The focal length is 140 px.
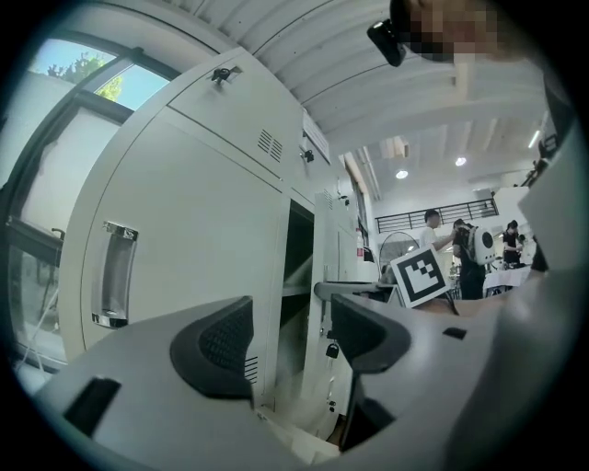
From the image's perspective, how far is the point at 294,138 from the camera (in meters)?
0.374

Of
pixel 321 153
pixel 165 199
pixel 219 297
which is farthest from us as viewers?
pixel 321 153

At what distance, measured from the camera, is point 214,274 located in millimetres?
166

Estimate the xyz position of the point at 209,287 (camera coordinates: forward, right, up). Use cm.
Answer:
(15.7, -10.8, -7.3)

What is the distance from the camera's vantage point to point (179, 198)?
0.143 metres

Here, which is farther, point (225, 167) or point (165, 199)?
point (225, 167)

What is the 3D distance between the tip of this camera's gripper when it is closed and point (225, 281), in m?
0.122

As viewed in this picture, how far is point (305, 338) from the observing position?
280mm

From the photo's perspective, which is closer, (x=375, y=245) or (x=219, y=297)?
(x=219, y=297)

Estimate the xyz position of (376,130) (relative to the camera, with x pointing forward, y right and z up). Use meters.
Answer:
(1.175, 0.915, 1.102)

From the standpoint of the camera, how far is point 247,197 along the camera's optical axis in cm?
22.5

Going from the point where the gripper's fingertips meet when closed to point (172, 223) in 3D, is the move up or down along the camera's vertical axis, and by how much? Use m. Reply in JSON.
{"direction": "up", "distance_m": 0.063}

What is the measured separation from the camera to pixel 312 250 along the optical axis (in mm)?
376

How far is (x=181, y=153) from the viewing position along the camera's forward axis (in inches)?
5.67

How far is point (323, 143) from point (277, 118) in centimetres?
31.6

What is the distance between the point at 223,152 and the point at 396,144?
5.536 metres

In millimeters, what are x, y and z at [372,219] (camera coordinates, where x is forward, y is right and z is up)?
(5661, 3529, 524)

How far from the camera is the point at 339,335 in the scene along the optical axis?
3.04 inches

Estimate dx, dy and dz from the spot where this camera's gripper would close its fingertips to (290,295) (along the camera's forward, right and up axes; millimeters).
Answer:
(162, -13, -81)

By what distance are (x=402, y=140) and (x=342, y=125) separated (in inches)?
146.89

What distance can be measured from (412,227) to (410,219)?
1.192ft

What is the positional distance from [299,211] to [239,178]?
189 millimetres

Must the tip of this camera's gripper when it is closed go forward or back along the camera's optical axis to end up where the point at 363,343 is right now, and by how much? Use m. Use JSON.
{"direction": "back", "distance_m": 0.056}

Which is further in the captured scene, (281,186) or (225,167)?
(281,186)

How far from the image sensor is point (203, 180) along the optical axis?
0.555ft

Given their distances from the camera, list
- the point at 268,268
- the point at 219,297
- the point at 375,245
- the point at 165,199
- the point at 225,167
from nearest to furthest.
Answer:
the point at 165,199, the point at 219,297, the point at 225,167, the point at 268,268, the point at 375,245

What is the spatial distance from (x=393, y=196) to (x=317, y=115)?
19.222 feet
